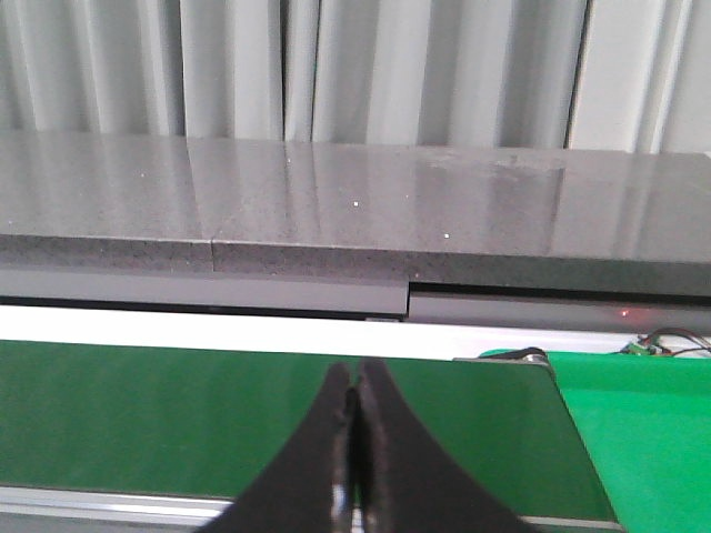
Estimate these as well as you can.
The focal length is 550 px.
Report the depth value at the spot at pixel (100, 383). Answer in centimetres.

40.3 centimetres

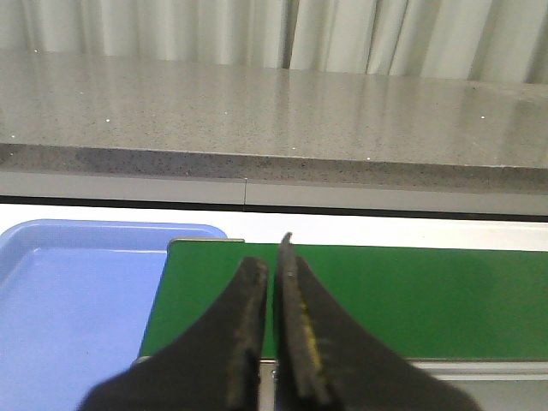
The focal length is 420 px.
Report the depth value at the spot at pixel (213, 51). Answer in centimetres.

113.6 centimetres

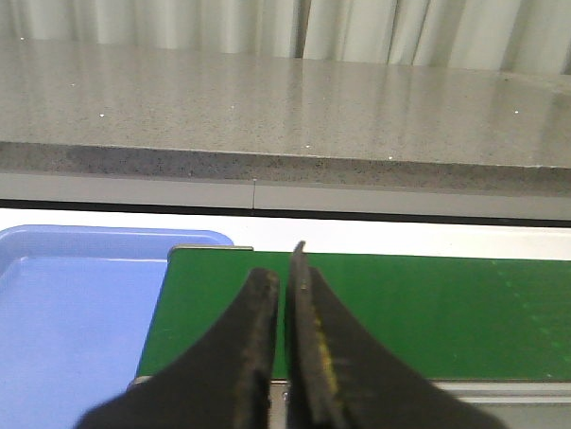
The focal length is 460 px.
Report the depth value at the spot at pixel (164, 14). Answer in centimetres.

106.1 centimetres

